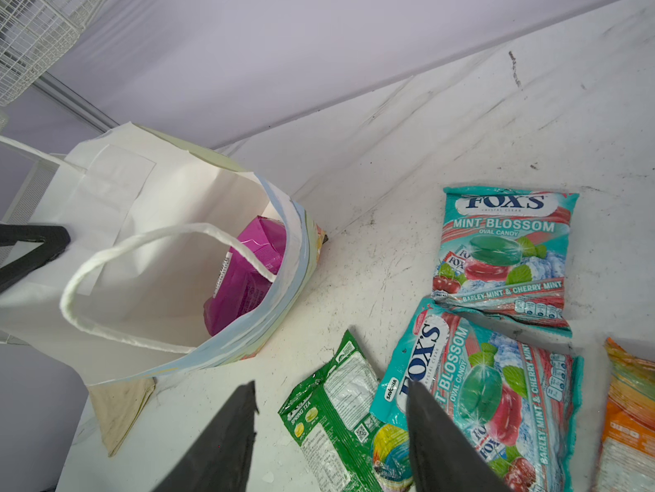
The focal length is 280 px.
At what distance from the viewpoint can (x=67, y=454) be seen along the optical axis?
545mm

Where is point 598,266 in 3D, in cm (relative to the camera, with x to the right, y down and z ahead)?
(27.9, 1.9, 28.9)

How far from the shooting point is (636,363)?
0.773 ft

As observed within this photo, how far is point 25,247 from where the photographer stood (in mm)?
226

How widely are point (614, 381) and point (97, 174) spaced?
48.2 cm

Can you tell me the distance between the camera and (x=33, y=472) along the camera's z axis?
54.3 cm

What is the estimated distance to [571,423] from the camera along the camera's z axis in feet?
0.787

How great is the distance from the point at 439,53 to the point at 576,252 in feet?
1.238

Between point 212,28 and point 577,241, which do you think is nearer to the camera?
point 577,241

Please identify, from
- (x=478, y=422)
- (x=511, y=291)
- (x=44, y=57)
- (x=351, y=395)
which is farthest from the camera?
(x=44, y=57)

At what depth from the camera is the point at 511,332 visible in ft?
0.994

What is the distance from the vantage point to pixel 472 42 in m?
0.465

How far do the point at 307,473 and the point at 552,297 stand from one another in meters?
0.327

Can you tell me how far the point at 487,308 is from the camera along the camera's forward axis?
0.301m

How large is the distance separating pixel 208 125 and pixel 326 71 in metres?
0.328

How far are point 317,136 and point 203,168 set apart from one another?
1.069ft

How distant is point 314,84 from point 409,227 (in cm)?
35.3

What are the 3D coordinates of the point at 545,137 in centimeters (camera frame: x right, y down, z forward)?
(28.0, -13.0, 35.7)

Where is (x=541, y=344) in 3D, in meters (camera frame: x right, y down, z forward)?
(0.218, 0.093, 0.288)

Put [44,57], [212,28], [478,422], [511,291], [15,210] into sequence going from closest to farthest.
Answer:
1. [478,422]
2. [511,291]
3. [44,57]
4. [212,28]
5. [15,210]

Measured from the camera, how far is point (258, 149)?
2.039 ft

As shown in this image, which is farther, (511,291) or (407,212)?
(407,212)

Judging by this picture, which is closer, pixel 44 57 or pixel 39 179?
pixel 44 57
